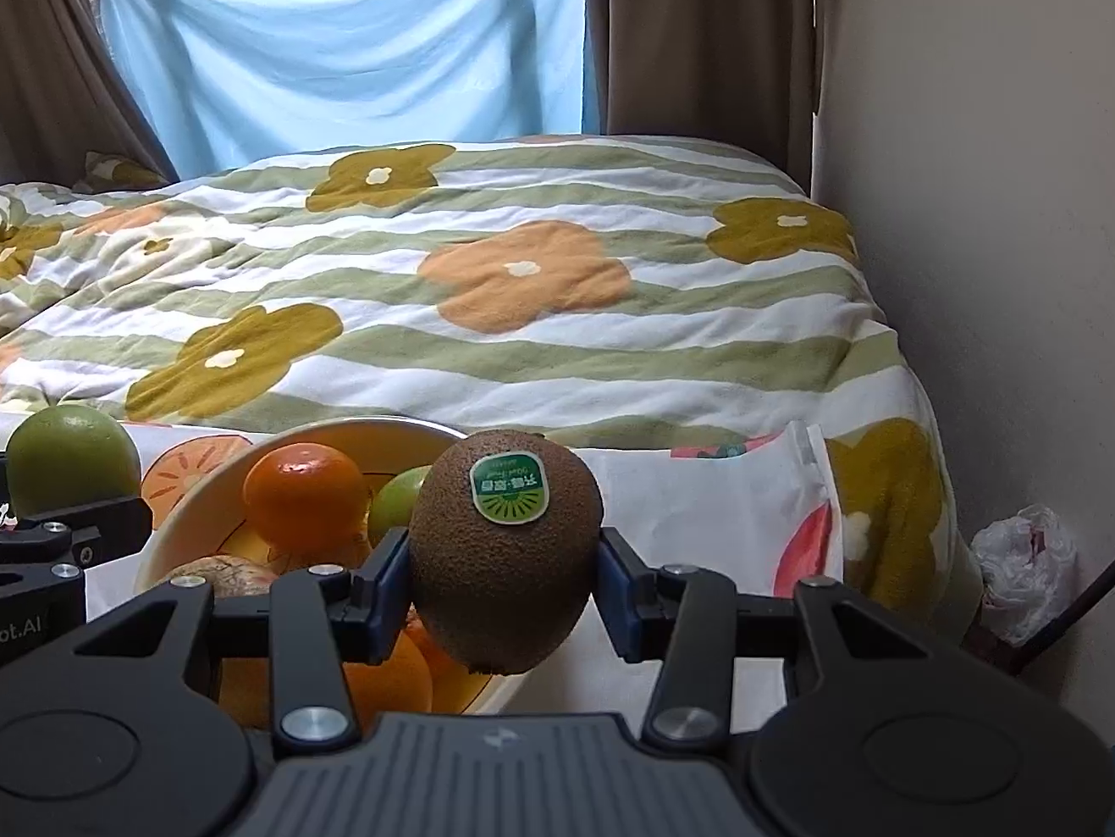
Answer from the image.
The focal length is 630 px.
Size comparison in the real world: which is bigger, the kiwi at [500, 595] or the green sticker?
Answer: The kiwi.
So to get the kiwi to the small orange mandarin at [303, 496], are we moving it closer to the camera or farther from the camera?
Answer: Farther.
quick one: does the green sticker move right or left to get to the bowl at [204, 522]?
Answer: Left.
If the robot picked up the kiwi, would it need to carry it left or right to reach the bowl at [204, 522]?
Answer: Left.
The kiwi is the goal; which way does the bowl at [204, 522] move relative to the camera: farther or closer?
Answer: Closer.
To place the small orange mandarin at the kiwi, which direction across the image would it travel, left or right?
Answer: Right.
